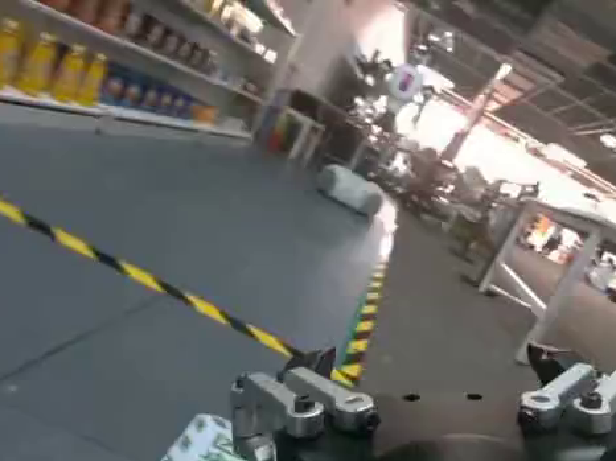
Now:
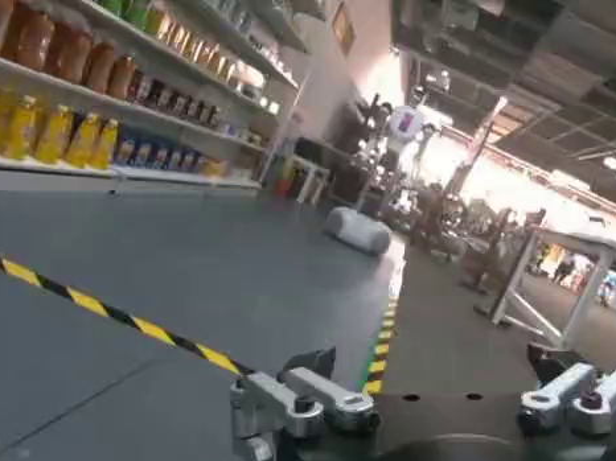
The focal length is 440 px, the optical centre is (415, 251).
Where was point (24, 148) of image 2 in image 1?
[4, 77]
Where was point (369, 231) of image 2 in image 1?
[361, 192]
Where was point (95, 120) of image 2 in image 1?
[82, 54]
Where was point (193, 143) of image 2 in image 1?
[184, 86]
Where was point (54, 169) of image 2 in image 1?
[36, 102]
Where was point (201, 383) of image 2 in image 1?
[189, 332]
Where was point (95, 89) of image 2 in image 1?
[83, 19]
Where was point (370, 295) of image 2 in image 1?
[359, 255]
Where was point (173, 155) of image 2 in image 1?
[163, 97]
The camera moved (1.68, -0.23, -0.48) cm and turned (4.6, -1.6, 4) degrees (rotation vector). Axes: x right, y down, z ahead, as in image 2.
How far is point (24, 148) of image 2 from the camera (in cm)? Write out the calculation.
In image 1: (4, 77)
Lens distortion: small
With the camera's turn undone = (4, 77) rotated by (-4.6, 1.6, -4) degrees = (27, 147)
Disparity in x = 27 - 24 = 3 px, too small to triangulate
Depth ≈ 166.5 cm
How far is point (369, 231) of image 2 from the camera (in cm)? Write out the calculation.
In image 1: (361, 192)
Lens distortion: small
With the camera's turn undone = (361, 192) rotated by (-4.6, 1.6, -4) degrees = (371, 231)
Disparity in x = 371 - 369 = 2 px, too small to triangulate
Depth ≈ 409.0 cm
